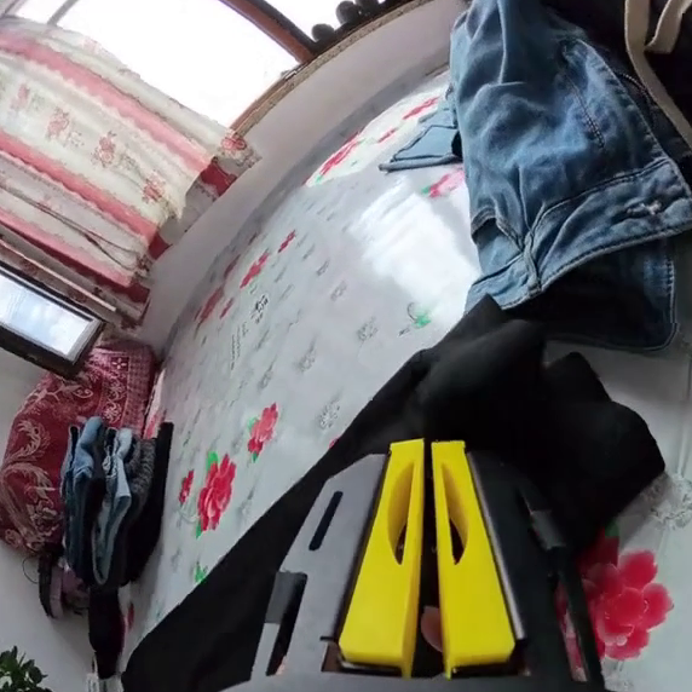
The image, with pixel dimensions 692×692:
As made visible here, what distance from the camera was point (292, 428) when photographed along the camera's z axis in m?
0.440

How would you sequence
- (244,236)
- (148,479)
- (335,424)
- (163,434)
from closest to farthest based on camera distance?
(335,424) → (148,479) → (163,434) → (244,236)

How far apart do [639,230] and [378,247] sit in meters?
0.435

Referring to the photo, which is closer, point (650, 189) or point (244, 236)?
point (650, 189)

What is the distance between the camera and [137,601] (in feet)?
2.121

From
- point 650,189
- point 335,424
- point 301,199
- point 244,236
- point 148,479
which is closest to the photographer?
point 650,189

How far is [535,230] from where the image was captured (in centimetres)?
20.1

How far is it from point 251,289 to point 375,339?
71.9cm

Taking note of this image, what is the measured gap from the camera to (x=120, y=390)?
1.480 m

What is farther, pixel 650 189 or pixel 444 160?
pixel 444 160

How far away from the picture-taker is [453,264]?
15.17 inches

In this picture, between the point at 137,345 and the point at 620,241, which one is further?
the point at 137,345

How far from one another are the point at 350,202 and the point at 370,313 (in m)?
0.477

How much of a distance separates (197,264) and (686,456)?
75.45 inches

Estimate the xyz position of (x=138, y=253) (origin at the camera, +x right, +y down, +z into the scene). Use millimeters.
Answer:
(-1024, -512, 1560)

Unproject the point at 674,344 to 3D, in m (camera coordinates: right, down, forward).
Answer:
(0.216, -0.020, 0.162)

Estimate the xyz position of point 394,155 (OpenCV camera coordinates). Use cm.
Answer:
(9.6, -45.9, 76.5)

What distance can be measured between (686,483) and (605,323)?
4.84 inches

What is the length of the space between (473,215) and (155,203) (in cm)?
166.7

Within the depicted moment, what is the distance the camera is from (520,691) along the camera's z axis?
28mm

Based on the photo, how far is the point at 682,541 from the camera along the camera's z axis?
0.098 metres

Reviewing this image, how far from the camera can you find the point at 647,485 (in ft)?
0.419

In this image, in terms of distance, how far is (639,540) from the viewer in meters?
0.116
